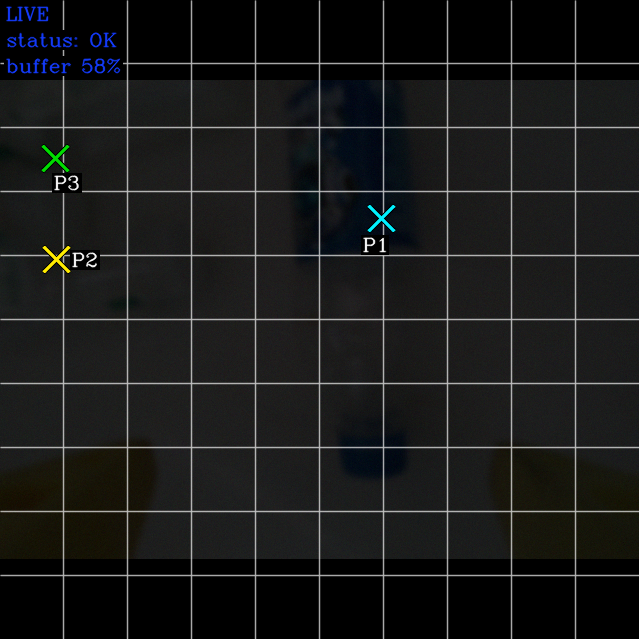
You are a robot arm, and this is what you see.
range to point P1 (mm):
158
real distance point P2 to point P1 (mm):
167
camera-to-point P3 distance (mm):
251
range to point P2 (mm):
201
